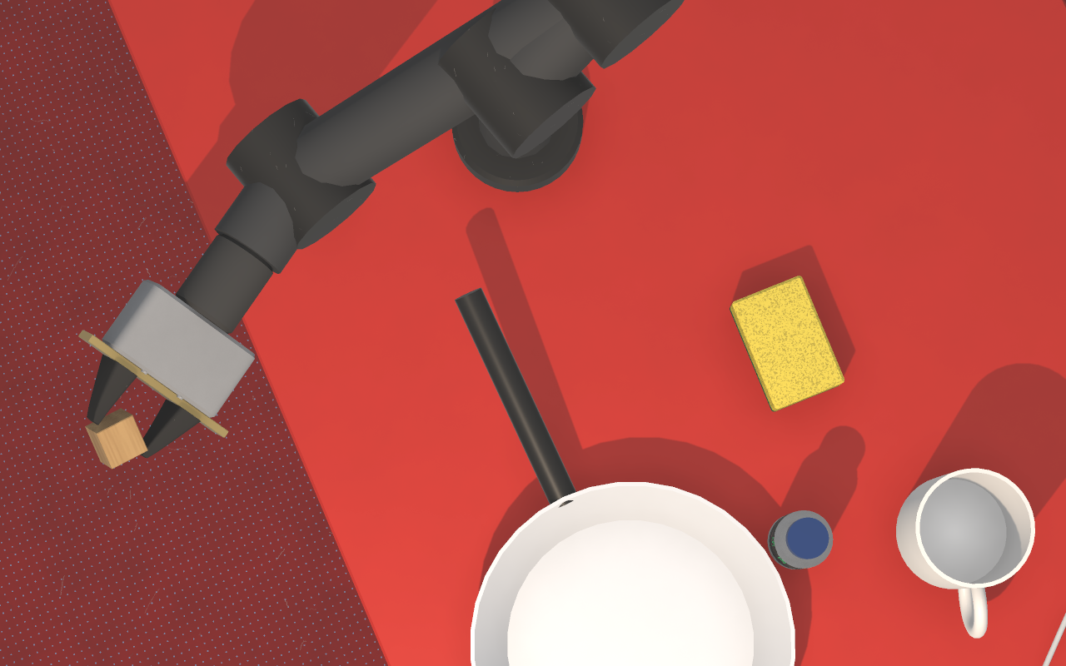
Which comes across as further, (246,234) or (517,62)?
(246,234)

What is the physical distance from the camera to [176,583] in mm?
2618

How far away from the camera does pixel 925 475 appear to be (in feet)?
6.394

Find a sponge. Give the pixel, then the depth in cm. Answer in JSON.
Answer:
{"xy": [786, 343], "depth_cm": 192.9}

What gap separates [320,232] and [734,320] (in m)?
0.323

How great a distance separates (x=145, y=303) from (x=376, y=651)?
33.36 inches

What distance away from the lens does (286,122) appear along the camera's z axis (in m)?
1.871

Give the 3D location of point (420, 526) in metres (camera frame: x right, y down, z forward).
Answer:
(-0.085, 0.147, 1.944)

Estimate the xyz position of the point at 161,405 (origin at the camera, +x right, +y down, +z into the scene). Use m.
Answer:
(-0.382, 0.074, 2.637)

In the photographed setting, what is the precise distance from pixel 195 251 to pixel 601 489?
0.874 m

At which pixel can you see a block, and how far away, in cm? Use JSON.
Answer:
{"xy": [117, 439], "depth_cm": 185.3}

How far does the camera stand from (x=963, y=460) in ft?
6.398

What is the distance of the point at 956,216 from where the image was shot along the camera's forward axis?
1.970 metres

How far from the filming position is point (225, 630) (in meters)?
2.613

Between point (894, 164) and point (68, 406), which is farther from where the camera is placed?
point (68, 406)

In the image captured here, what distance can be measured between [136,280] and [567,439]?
0.835 metres

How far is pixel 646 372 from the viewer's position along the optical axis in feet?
6.421

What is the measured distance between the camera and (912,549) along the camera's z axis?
73.95 inches

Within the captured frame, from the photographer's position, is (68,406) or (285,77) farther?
(68,406)
